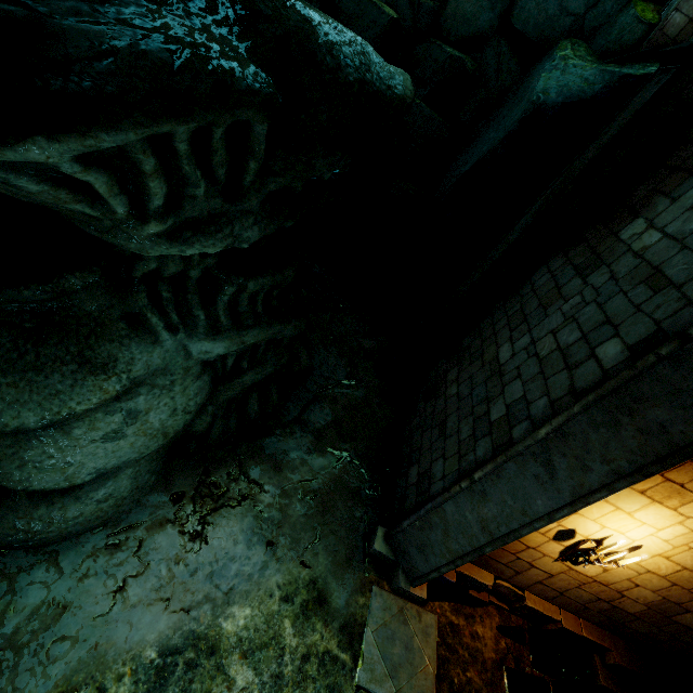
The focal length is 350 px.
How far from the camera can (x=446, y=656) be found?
489 centimetres

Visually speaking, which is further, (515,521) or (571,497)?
(515,521)

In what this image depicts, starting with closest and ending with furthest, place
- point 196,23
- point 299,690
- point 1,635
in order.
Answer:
1. point 196,23
2. point 1,635
3. point 299,690

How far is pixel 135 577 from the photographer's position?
4031mm

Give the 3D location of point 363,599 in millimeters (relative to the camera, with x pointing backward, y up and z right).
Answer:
(-4902, -3577, 237)

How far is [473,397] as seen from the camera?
5.91 m

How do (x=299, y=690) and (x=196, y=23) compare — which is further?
(x=299, y=690)

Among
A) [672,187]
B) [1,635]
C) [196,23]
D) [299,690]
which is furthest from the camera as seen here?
[672,187]

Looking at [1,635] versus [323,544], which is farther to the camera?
[323,544]

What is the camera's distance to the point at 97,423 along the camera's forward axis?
12.1 feet

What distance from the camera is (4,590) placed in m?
3.61

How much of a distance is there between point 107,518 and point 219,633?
1.92 meters

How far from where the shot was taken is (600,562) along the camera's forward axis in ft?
14.4

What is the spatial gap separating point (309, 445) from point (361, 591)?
2341 mm

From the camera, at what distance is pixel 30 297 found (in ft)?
10.7

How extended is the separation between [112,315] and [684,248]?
6.33m

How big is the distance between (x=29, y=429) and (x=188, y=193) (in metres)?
2.85

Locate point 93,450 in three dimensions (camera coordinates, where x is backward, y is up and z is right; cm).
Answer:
(-379, -114, -276)

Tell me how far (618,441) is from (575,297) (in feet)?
8.55

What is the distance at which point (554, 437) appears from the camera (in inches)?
143

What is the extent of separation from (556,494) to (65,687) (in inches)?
205

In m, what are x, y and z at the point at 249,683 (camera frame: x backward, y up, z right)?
(-3.85, -3.75, -1.08)

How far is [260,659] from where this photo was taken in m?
4.02
